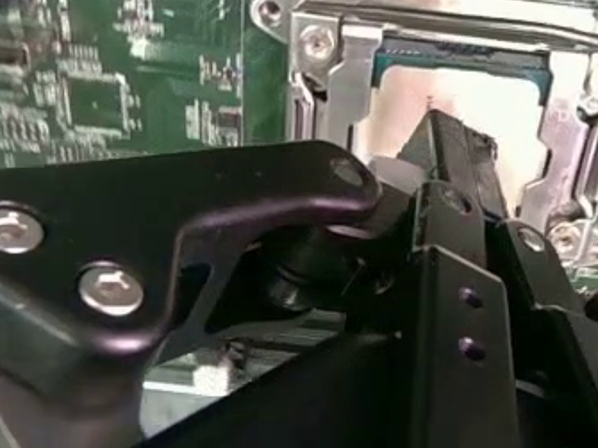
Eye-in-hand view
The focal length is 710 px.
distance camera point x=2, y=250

0.07 m

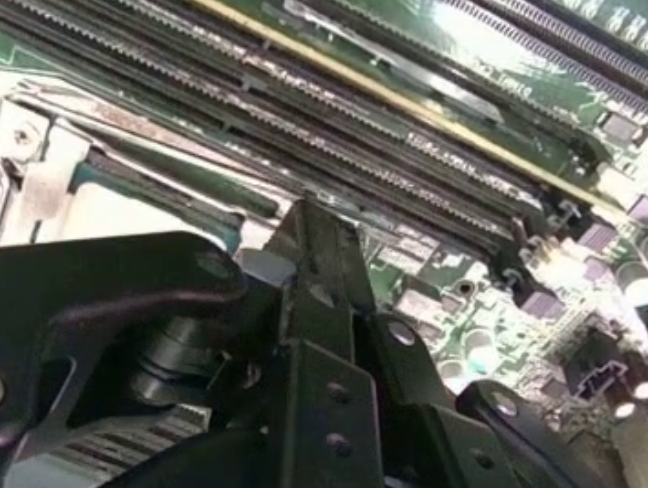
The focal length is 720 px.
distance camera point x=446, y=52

0.16 m

